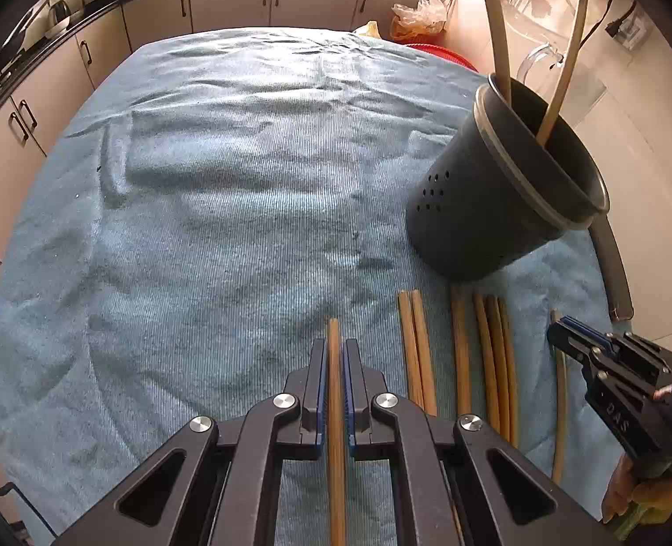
Order point <227, 266> and point <394, 133> by distance to the camera: which is closest? Reply in plain English.
Point <227, 266>, it seems.

Give me the direct distance from point <187, 102> to point <243, 217>. Measure in cm. Reply in plain English.
roughly 14.3 cm

Point <243, 217> — depth, in cm? Reply in plain English.
About 14.7 cm.

Which one's further back, point <187, 102> or point <176, 217>? Reply in plain English.
Farther: point <187, 102>

